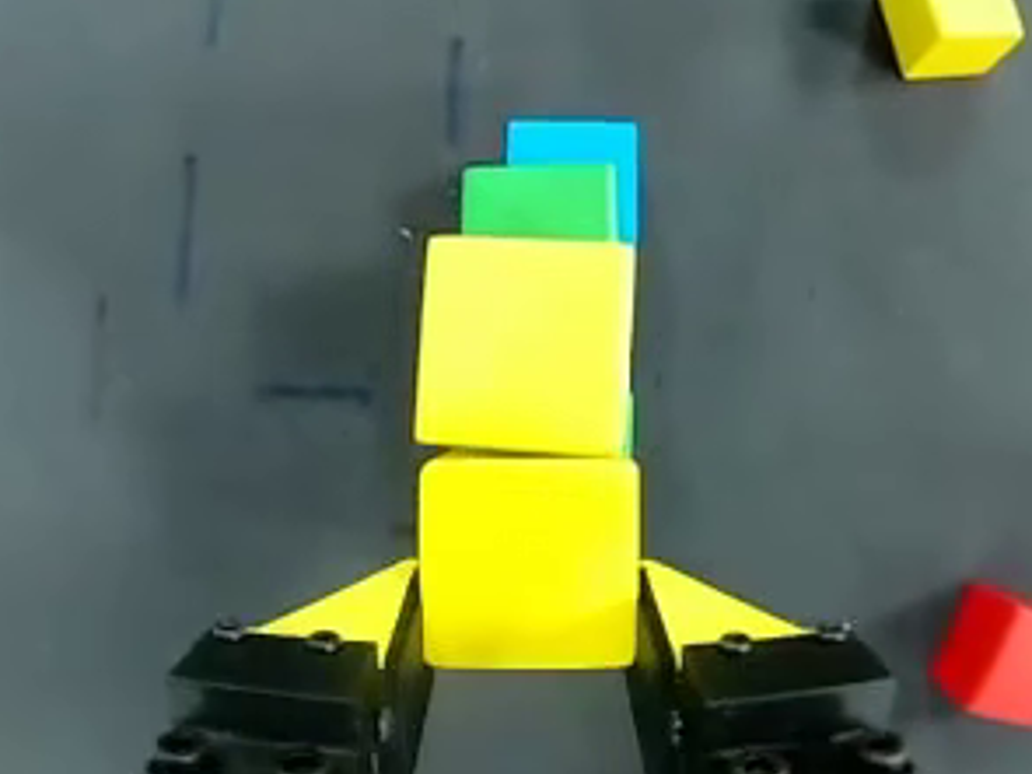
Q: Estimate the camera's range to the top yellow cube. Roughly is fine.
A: Approximately 10 cm.
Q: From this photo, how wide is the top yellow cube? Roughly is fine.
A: Approximately 3 cm.
